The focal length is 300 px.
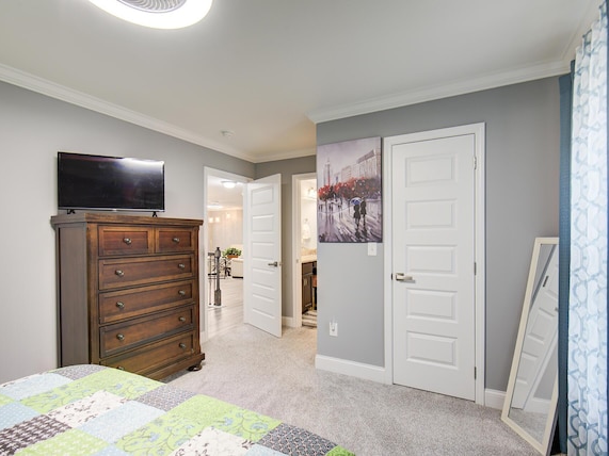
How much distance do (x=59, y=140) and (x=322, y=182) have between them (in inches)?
89.9

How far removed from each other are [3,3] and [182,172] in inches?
81.2

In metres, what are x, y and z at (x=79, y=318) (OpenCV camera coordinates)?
(-1.68, 0.67, 2.25)

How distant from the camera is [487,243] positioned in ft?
7.78

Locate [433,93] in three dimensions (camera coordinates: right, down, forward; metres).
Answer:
(1.07, -1.12, 2.50)

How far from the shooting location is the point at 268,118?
314 centimetres

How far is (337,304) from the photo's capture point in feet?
9.71

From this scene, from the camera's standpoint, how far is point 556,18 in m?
1.70

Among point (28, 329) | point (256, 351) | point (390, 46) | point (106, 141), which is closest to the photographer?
point (390, 46)

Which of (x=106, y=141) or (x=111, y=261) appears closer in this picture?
(x=111, y=261)

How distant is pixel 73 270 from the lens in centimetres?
232

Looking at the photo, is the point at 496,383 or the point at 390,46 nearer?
the point at 390,46

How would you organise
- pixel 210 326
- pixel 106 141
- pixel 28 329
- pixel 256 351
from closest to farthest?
1. pixel 28 329
2. pixel 106 141
3. pixel 256 351
4. pixel 210 326

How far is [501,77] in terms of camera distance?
2.28 m

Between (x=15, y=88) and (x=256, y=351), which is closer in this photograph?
(x=15, y=88)

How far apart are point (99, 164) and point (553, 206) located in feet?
11.8

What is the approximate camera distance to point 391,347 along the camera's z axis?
2695 millimetres

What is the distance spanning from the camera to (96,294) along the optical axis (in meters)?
2.20

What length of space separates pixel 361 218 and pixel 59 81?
8.88 ft

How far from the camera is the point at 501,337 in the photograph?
2.33 metres

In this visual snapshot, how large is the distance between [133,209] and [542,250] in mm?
3363

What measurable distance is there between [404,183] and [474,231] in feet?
2.21

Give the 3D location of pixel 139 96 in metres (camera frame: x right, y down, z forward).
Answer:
(-1.45, -1.16, 2.64)
